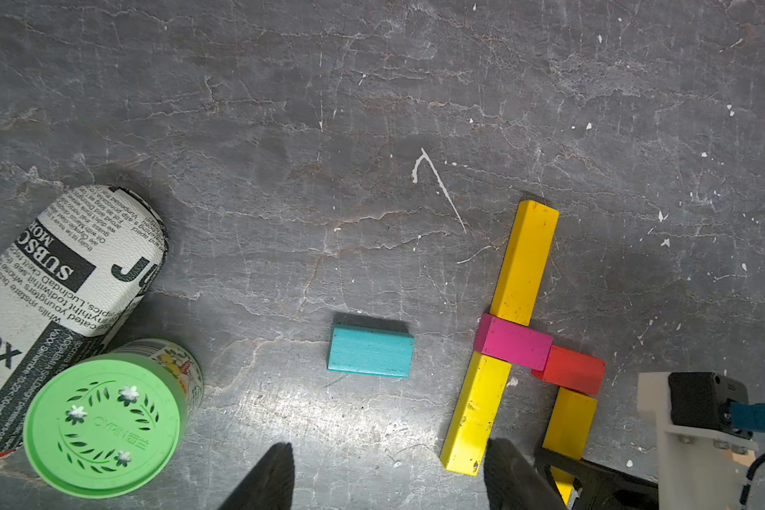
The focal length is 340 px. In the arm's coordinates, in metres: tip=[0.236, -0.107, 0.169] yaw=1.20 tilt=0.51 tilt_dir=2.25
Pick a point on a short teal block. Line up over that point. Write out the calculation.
Short teal block: at (366, 351)
Where the gripper would land: (335, 345)
Gap right in the picture ~ 0.022 m
Gap up in the picture ~ -0.004 m
Picture right, in the arm's axes = (cos(yaw), sin(yaw)) = (cos(1.20), sin(1.20)) = (0.362, 0.932)
Picture up, in the arm's axes = (-sin(yaw), cos(yaw)) = (-0.932, 0.362)
Move = gap right * picture right + gap up * picture up = 0.022 * (0.362, 0.932) + (-0.004) * (-0.932, 0.362) = (0.012, 0.019) m
Target = tip + move = (0.236, -0.107) + (0.012, 0.019) = (0.248, -0.088) m
Length of the move = sqrt(0.012**2 + 0.019**2) = 0.022 m
Lined up already (within 0.02 m)? 0.022 >= 0.02, so no
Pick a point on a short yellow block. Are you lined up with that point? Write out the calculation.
Short yellow block: at (486, 378)
Where the gripper would land: (335, 345)
Gap right in the picture ~ 0.118 m
Gap up in the picture ~ -0.031 m
Picture right, in the arm's axes = (cos(yaw), sin(yaw)) = (cos(1.20), sin(1.20)) = (0.362, 0.932)
Picture up, in the arm's axes = (-sin(yaw), cos(yaw)) = (-0.932, 0.362)
Move = gap right * picture right + gap up * picture up = 0.118 * (0.362, 0.932) + (-0.031) * (-0.932, 0.362) = (0.072, 0.099) m
Target = tip + move = (0.236, -0.107) + (0.072, 0.099) = (0.308, -0.008) m
Length of the move = sqrt(0.072**2 + 0.099**2) = 0.122 m
Lined up (within 0.02 m)? 0.122 >= 0.02, so no
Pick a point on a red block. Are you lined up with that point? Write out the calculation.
Red block: at (573, 369)
Where the gripper would land: (335, 345)
Gap right in the picture ~ 0.199 m
Gap up in the picture ~ -0.031 m
Picture right, in the arm's axes = (cos(yaw), sin(yaw)) = (cos(1.20), sin(1.20)) = (0.362, 0.932)
Picture up, in the arm's axes = (-sin(yaw), cos(yaw)) = (-0.932, 0.362)
Move = gap right * picture right + gap up * picture up = 0.199 * (0.362, 0.932) + (-0.031) * (-0.932, 0.362) = (0.101, 0.174) m
Target = tip + move = (0.236, -0.107) + (0.101, 0.174) = (0.337, 0.067) m
Length of the move = sqrt(0.101**2 + 0.174**2) = 0.201 m
Lined up (within 0.02 m)? 0.201 >= 0.02, so no
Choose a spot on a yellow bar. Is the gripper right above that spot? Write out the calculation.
Yellow bar: at (573, 413)
Where the gripper would land: (335, 345)
Gap right in the picture ~ 0.201 m
Gap up in the picture ~ -0.067 m
Picture right, in the arm's axes = (cos(yaw), sin(yaw)) = (cos(1.20), sin(1.20)) = (0.362, 0.932)
Picture up, in the arm's axes = (-sin(yaw), cos(yaw)) = (-0.932, 0.362)
Move = gap right * picture right + gap up * picture up = 0.201 * (0.362, 0.932) + (-0.067) * (-0.932, 0.362) = (0.135, 0.163) m
Target = tip + move = (0.236, -0.107) + (0.135, 0.163) = (0.371, 0.056) m
Length of the move = sqrt(0.135**2 + 0.163**2) = 0.212 m
Lined up (within 0.02 m)? 0.212 >= 0.02, so no
